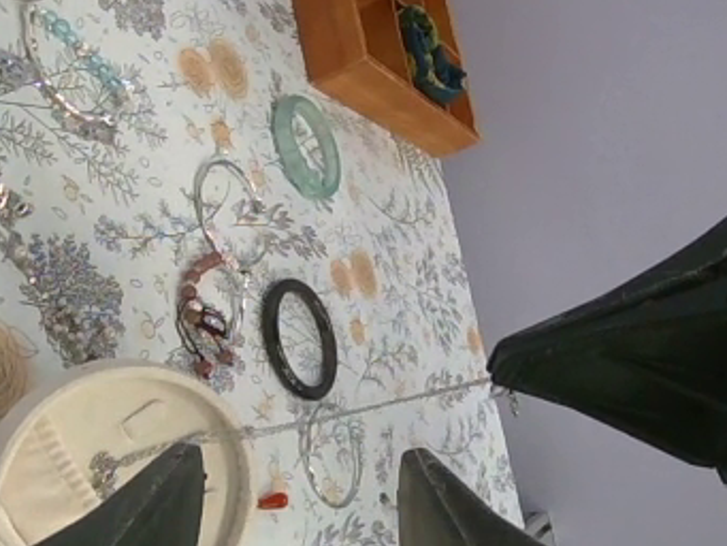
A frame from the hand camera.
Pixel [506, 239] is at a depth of 90.4 cm.
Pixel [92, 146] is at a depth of 39.6 cm.
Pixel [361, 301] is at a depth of 61.4 cm.
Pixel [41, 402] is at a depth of 26.1 cm.
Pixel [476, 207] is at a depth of 91.9 cm.
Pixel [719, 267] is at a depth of 26.4 cm.
